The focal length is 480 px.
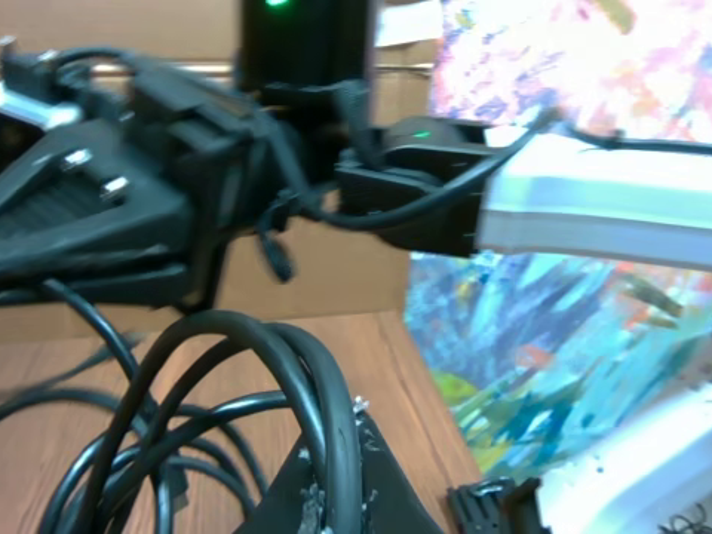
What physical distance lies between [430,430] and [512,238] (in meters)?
0.505

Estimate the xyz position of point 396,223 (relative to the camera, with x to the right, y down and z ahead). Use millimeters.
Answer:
(19, -20, 225)

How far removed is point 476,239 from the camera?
242 millimetres

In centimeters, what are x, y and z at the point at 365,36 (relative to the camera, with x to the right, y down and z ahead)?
(0.5, -10.9, 22.7)

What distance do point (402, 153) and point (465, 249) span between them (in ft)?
0.197

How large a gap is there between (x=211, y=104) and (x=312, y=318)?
29.27 inches

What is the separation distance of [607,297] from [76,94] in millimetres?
1096

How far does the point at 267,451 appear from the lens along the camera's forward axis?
634mm

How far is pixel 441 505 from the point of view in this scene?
57.8cm

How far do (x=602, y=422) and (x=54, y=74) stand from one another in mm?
1422

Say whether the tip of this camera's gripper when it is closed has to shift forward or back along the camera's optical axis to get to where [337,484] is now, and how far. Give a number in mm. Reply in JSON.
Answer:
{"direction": "back", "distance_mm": 27}

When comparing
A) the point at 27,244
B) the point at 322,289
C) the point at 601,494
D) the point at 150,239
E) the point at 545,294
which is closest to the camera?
the point at 27,244

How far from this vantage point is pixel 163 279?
0.181m

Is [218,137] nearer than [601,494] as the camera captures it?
Yes

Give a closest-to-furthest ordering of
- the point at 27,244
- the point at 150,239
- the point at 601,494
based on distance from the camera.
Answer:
the point at 27,244
the point at 150,239
the point at 601,494

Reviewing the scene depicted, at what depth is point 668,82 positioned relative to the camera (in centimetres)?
84.1

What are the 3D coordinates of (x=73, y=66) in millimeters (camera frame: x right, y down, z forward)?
(-128, -91, 215)

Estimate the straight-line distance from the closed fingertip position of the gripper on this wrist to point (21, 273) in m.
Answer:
0.117

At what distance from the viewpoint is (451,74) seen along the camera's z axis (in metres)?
0.756

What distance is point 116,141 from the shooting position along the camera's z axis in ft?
0.601

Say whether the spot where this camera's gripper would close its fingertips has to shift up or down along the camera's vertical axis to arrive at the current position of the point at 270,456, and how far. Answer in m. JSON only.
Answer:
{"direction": "down", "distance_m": 0.214}

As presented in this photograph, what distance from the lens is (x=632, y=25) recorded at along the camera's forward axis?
0.781 m

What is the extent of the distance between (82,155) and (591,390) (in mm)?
1287

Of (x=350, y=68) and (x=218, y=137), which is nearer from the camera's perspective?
(x=218, y=137)

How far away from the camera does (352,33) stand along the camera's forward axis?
0.731ft

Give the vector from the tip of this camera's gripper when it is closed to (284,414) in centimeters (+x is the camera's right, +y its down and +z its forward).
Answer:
(-10.1, 17.9, 59.7)

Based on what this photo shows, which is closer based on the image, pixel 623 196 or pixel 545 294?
pixel 623 196
